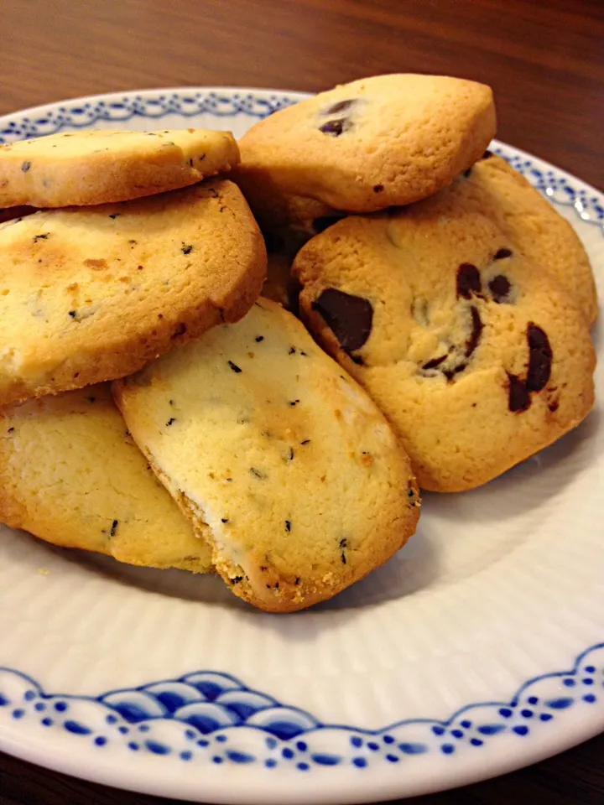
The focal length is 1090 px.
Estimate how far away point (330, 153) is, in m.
0.210
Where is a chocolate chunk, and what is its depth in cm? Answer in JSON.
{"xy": [538, 358], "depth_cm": 21.2}
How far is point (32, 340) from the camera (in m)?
0.177
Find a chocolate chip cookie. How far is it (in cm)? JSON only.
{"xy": [450, 333], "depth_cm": 21.1}
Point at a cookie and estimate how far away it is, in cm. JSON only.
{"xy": [274, 459], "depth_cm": 18.7}
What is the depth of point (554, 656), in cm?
17.5
